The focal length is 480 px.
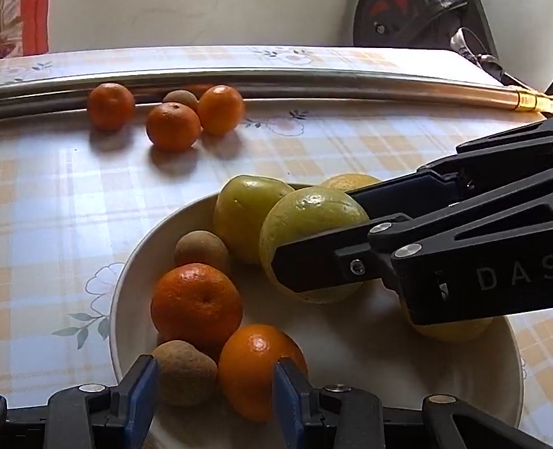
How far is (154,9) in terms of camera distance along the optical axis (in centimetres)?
132.6

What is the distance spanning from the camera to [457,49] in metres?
0.894

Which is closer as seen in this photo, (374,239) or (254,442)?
(374,239)

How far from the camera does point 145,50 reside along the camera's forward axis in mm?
471

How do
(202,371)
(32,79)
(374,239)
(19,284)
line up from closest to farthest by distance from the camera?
(374,239) → (202,371) → (19,284) → (32,79)

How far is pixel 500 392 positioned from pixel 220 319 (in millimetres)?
137

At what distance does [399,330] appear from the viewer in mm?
238

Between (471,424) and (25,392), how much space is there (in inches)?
6.89

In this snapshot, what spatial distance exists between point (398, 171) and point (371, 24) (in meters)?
1.215

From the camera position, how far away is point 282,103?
1.359 ft

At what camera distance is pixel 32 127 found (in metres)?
0.323

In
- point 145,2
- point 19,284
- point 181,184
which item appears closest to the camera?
point 19,284

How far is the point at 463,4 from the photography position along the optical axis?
106.9 cm

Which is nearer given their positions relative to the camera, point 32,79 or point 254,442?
point 254,442

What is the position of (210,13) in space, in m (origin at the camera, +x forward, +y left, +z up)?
(1.414, 0.193, 0.674)

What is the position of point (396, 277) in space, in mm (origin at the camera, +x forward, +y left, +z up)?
(118, -30, -13)

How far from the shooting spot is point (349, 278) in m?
0.151

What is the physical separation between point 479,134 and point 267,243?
0.365m

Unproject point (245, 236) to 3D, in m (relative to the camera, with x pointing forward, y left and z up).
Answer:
(0.232, 0.015, -0.006)

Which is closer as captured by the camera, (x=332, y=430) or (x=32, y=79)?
(x=332, y=430)

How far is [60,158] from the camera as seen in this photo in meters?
0.301

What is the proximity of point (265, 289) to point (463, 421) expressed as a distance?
162 millimetres

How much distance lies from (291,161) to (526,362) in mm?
209
